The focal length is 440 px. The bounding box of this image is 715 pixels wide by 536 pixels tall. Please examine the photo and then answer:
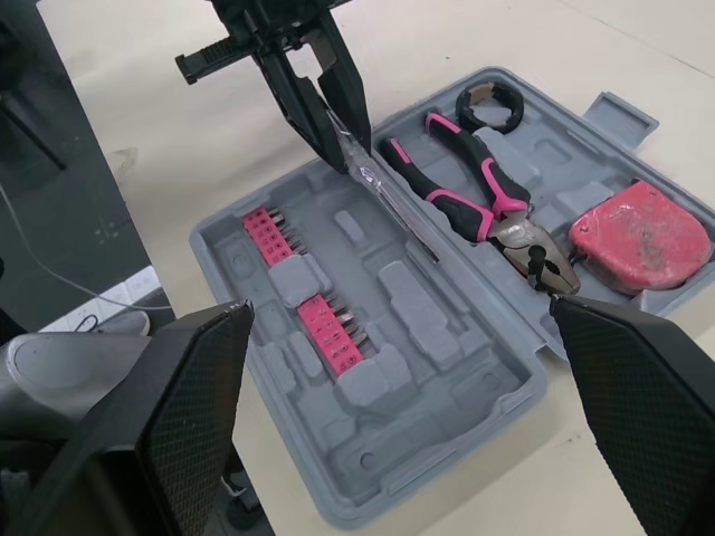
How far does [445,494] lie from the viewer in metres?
0.19

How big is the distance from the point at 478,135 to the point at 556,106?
64 mm

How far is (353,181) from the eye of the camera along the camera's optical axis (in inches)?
11.64

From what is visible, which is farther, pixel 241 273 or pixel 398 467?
pixel 241 273

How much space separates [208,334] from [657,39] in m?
0.43

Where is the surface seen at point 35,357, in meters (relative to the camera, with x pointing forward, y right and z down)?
(0.331, -0.248, 0.066)

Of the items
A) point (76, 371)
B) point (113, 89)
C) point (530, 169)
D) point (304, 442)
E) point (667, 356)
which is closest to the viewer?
point (667, 356)

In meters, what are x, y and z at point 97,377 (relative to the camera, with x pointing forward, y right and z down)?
(0.359, -0.216, 0.089)

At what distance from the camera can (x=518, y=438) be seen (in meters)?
0.20

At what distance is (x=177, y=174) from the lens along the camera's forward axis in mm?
342

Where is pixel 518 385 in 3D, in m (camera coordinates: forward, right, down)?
(0.214, 0.080, 0.056)

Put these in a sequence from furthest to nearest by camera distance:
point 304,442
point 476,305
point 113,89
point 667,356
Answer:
point 113,89 > point 476,305 > point 304,442 > point 667,356

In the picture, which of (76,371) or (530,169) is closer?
(530,169)

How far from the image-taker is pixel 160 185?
337 millimetres

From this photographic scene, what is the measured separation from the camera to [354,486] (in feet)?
0.65

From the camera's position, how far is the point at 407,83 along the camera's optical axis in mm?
361

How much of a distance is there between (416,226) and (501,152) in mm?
80

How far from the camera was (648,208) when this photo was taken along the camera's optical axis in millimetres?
241

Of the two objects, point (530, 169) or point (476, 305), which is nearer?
point (476, 305)

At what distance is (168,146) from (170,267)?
0.415 feet

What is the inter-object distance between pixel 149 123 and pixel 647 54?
1.385 ft

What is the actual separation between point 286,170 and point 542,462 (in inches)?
9.83

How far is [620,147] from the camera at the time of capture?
270 millimetres
